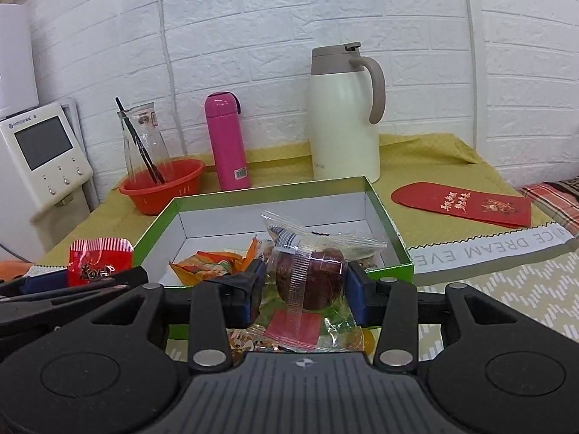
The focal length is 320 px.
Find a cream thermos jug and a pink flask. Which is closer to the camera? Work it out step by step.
Cream thermos jug: at (342, 115), depth ≈ 52.8 cm
Pink flask: at (227, 141), depth ≈ 58.2 cm
Depths: 52.8 < 58.2
Closer to the camera: cream thermos jug
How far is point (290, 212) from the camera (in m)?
0.44
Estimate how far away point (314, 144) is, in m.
0.58
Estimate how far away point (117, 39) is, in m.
0.58
